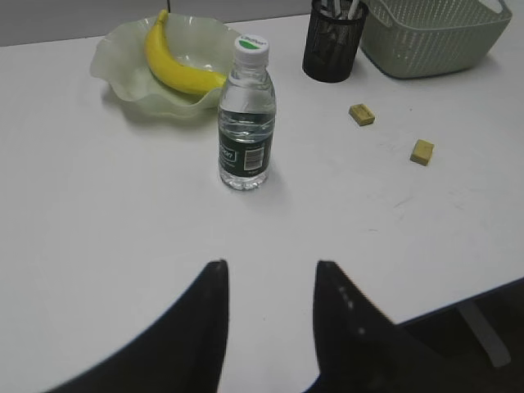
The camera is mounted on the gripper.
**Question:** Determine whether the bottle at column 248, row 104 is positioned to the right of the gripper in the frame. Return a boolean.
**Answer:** False

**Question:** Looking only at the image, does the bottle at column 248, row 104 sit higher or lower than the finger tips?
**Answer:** Higher.

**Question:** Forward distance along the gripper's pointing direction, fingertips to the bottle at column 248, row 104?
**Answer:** 27.7 centimetres.

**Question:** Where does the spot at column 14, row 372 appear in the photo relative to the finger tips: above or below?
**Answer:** Below.

